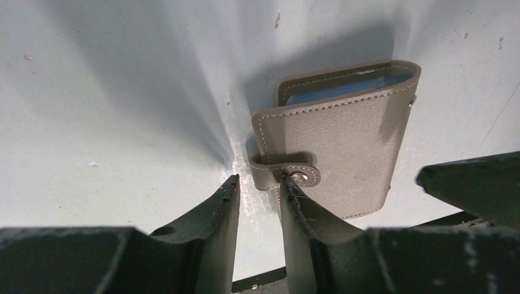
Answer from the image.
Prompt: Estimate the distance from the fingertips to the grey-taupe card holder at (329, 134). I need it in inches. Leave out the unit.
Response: 1.9

